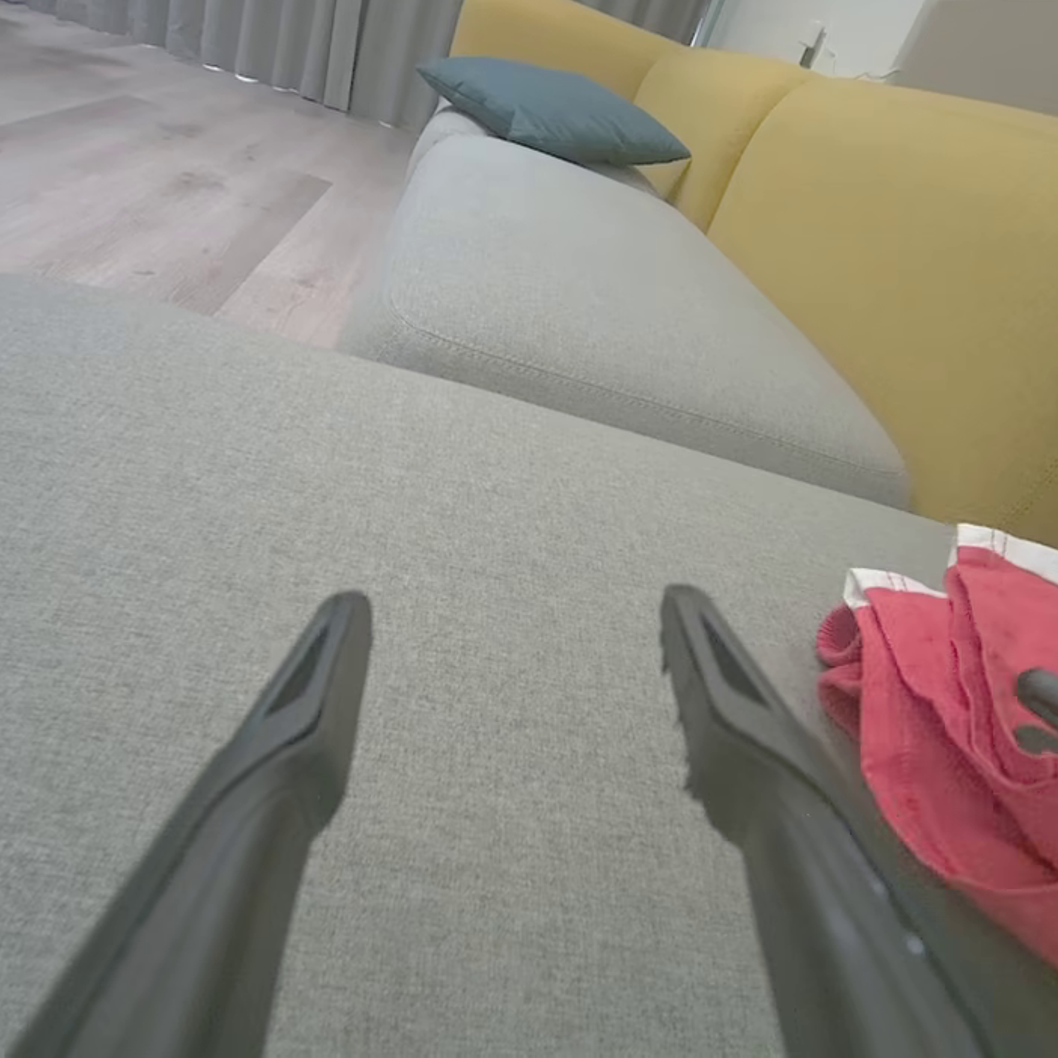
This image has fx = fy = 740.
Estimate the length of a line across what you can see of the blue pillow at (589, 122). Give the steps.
Actual size: about 65.1 cm
Edge pixels: (421, 66), (689, 155)
Size in the image = sqrt((689 - 421)^2 + (155 - 66)^2) = 282 px
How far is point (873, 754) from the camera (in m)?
0.23
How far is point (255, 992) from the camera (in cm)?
6.4
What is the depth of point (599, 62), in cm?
246.5
